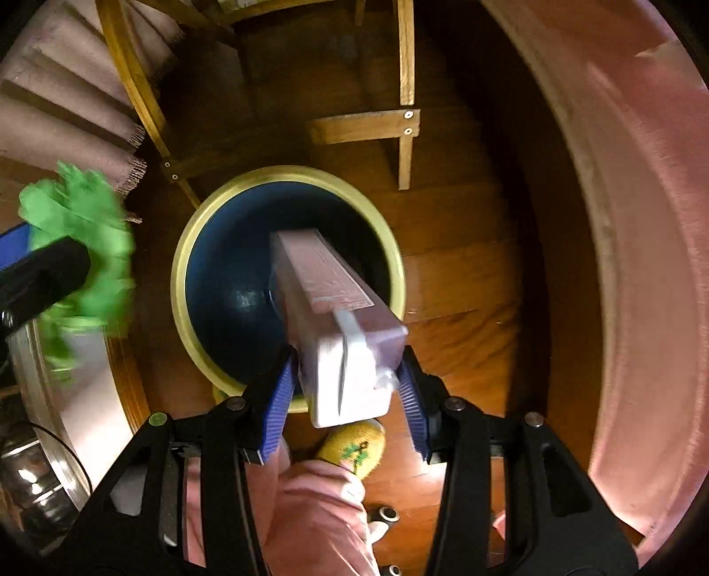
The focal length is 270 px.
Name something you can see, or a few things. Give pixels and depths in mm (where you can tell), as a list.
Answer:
- bin (177,284): 242 mm
- pink drink carton (324,284): 138 mm
- pink bedspread (643,266)
- green paper (110,251)

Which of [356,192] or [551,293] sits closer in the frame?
[356,192]

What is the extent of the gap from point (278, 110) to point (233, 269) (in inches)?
15.54

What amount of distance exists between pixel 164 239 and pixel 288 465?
513 millimetres

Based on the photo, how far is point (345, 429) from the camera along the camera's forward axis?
1.430 ft

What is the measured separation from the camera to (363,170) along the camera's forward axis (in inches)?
18.35

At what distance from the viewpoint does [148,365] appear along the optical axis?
19.86 inches

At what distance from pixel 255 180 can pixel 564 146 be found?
0.341 meters

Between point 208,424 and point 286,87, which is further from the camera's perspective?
point 286,87

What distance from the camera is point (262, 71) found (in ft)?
1.647

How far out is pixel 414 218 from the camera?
0.459 m

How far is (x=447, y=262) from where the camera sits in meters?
0.456

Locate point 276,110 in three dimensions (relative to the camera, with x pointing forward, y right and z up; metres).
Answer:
(0.499, -0.156, 0.369)

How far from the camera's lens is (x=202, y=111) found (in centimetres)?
51.1

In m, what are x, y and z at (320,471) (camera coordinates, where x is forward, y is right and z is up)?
(0.360, -0.044, -0.312)

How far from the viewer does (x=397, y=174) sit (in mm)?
462

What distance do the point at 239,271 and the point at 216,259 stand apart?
39 mm

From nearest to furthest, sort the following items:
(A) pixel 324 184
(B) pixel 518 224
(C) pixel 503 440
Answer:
(C) pixel 503 440 → (A) pixel 324 184 → (B) pixel 518 224
